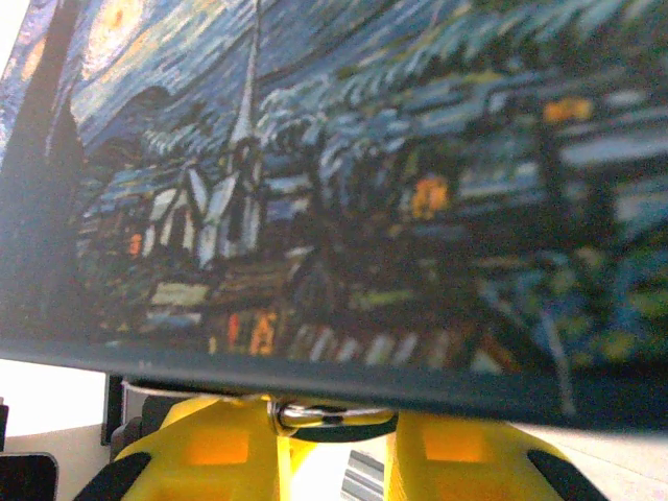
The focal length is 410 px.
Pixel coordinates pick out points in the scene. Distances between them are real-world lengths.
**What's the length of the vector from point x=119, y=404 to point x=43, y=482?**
3.7cm.

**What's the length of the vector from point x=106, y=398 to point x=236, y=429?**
12.4cm.

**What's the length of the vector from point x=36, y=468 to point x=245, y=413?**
10.5cm.

